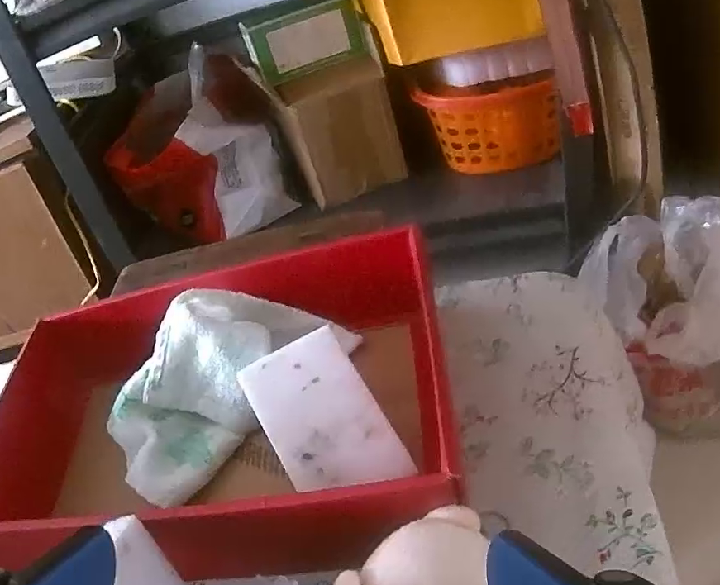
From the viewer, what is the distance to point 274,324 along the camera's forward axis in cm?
37.0

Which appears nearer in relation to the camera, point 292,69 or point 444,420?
point 444,420

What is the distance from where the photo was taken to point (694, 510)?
50.8 centimetres

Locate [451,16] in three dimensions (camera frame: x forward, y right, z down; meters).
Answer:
(0.610, 0.102, -0.298)

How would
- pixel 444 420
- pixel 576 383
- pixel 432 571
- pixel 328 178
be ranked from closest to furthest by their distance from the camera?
pixel 432 571 → pixel 444 420 → pixel 576 383 → pixel 328 178

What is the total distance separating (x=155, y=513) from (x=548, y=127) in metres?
0.666

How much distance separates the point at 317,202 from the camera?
0.786 m

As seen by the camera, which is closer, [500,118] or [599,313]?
[599,313]

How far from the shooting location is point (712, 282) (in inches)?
19.27

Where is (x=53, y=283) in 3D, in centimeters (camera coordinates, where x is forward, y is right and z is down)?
(71.9, -38.8, -2.1)

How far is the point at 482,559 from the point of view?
0.217m

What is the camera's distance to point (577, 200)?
671 mm

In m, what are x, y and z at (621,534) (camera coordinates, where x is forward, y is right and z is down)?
(0.256, 0.126, 0.108)

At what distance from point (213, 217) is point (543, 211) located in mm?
403

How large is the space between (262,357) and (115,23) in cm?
41.3

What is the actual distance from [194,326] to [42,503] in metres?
0.154

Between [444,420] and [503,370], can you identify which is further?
[503,370]

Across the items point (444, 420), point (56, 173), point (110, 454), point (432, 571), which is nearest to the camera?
point (432, 571)

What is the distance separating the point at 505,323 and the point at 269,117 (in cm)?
47.9

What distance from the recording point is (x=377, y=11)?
25.05 inches

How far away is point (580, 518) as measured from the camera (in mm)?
268

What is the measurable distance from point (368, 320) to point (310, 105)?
15.04 inches

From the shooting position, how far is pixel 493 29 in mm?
622
